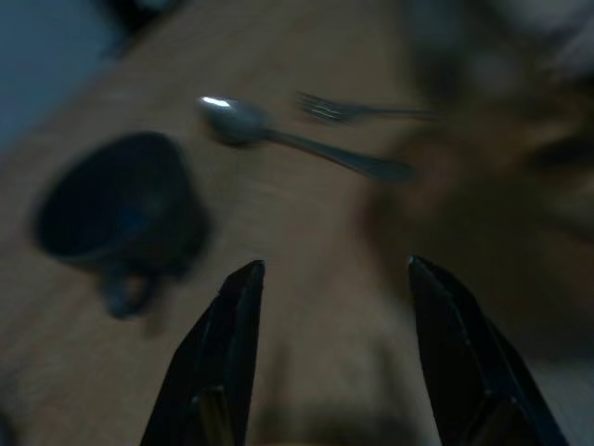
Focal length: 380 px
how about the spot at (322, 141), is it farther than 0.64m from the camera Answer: No
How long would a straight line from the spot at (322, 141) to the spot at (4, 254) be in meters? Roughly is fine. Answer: 0.27m
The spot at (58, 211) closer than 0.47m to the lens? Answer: Yes
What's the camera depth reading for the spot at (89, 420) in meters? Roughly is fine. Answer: 0.20m
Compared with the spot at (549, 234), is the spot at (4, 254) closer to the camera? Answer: No
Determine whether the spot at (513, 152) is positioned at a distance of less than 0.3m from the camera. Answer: Yes
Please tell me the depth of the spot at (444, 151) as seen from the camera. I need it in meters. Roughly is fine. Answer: 0.25m
